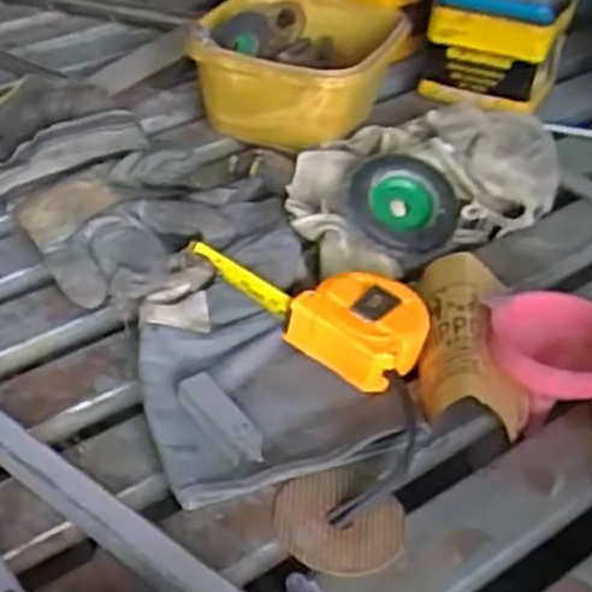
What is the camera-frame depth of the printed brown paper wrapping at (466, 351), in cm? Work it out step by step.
Edges: (438, 259), (511, 442)
Real span across the view ~ 13.0 cm
Apparent span = sqrt((511 - 438)**2 + (442 - 259)**2) = 197 px
Focal length ~ 880 px
Distance from the camera = focal length * real span / apparent span = 880 * 13.0 / 197 = 58.1 cm
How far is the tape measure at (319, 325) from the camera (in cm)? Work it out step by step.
Edges: (197, 242), (402, 377)
Real span across the view ~ 17.0 cm
Apparent span = sqrt((402 - 197)**2 + (377 - 242)**2) = 245 px
Distance from the camera = focal length * real span / apparent span = 880 * 17.0 / 245 = 61.1 cm
